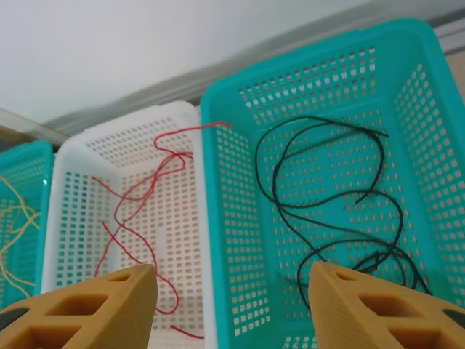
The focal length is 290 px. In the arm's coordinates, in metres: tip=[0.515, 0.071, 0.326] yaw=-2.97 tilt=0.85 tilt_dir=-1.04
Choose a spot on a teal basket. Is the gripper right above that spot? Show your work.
Teal basket: pixel (381, 78)
Going straight down, the gripper lands at: (323, 269)
Gap right in the image ≈ 0.095 m
Gap up in the image ≈ 0.227 m
Image right, in the arm's axes = (cos(yaw), sin(yaw)) = (cos(-2.97), sin(-2.97)) = (-0.985, -0.171)
Image up, in the arm's axes = (-sin(yaw), cos(yaw)) = (0.171, -0.985)
Move = gap right * image right + gap up * image up = 0.095 * (-0.985, -0.171) + 0.227 * (0.171, -0.985) = (-0.055, -0.240) m
Goal = tip + move = (0.515, 0.071) + (-0.055, -0.240) = (0.460, -0.169) m
Length of the move = sqrt((-0.055)^2 + (-0.240)^2) = 0.246 m
Lined up (within 0.02 m)? 0.246 >= 0.02, so no
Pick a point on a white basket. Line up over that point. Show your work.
White basket: pixel (115, 152)
Going straight down, the gripper lands at: (323, 269)
Gap right in the image ≈ -0.315 m
Gap up in the image ≈ 0.185 m
Image right, in the arm's axes = (cos(yaw), sin(yaw)) = (cos(-2.97), sin(-2.97)) = (-0.985, -0.171)
Image up, in the arm's axes = (-sin(yaw), cos(yaw)) = (0.171, -0.985)
Move = gap right * image right + gap up * image up = -0.315 * (-0.985, -0.171) + 0.185 * (0.171, -0.985) = (0.342, -0.128) m
Goal = tip + move = (0.515, 0.071) + (0.342, -0.128) = (0.857, -0.057) m
Length of the move = sqrt(0.342^2 + (-0.128)^2) = 0.365 m
Lined up to begin with (within 0.02 m)? 0.365 >= 0.02, so no
